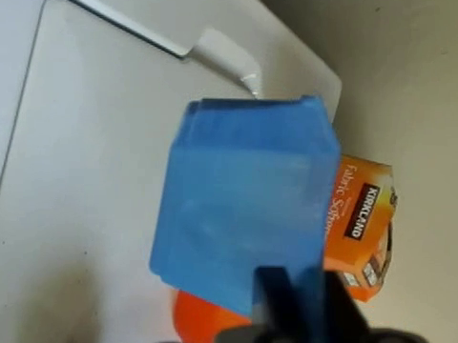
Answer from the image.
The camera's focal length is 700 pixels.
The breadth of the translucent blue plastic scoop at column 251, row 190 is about 4.4 cm.
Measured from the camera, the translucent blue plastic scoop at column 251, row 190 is 17.7 cm away.
